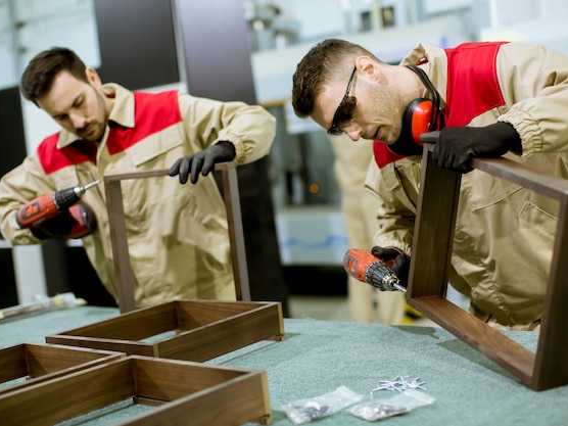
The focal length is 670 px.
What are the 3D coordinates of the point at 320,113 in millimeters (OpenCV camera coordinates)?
(95, -258, 1739)

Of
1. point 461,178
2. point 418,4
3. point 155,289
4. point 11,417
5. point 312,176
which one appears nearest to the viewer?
point 11,417

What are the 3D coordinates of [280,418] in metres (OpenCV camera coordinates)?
(-0.01, 0.38, 1.23)

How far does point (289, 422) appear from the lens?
1.21 meters

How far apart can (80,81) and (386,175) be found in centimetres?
119

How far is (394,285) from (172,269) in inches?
42.7

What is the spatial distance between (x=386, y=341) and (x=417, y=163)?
49cm

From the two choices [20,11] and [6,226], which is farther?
[20,11]

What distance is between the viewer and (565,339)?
1.19 meters

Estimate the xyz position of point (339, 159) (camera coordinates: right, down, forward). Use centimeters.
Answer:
(35, -33, 420)

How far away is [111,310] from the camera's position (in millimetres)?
2581

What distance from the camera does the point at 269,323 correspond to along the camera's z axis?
69.5 inches

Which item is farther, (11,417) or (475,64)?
(475,64)

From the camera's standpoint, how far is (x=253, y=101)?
296cm

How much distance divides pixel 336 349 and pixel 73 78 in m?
1.41

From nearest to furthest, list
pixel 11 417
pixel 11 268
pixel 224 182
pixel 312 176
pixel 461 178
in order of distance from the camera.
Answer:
pixel 11 417 → pixel 461 178 → pixel 224 182 → pixel 11 268 → pixel 312 176

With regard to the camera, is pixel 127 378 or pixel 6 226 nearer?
pixel 127 378

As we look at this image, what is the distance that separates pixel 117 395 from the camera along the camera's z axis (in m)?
1.39

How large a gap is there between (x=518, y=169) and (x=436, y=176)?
30cm

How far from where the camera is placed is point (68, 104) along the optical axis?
2342 mm

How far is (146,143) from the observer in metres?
2.46

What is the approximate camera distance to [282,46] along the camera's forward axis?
5.75 m

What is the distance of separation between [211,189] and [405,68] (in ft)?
3.37
